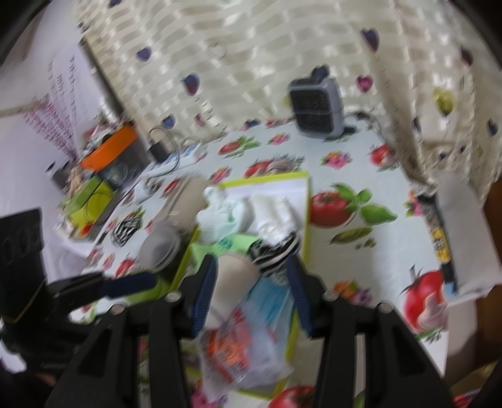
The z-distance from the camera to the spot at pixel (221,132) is 59.7 centimetres.
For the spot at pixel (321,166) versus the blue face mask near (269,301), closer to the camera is the blue face mask near (269,301).
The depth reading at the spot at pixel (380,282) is 15.7 centimetres.
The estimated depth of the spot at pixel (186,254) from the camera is 24.4 centimetres.
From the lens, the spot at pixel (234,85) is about 44.7 centimetres away.
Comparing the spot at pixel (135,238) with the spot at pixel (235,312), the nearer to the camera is the spot at pixel (235,312).
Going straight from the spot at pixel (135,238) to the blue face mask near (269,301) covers 36.1 centimetres.
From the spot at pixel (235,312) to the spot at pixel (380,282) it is 15.0 centimetres.
